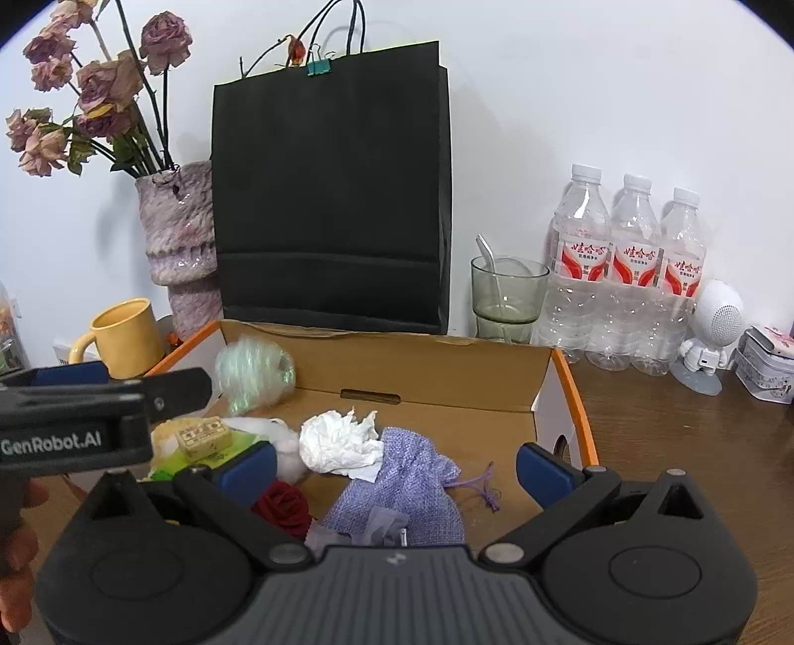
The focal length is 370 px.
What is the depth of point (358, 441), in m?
0.245
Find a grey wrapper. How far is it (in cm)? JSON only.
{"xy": [377, 529], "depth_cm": 20.6}
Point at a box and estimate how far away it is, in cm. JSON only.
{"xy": [571, 394], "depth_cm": 23.5}
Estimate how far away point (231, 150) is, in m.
0.317
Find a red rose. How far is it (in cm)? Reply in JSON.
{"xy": [283, 504], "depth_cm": 19.6}
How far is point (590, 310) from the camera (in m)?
0.369
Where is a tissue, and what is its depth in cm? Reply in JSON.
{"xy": [343, 442], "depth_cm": 24.4}
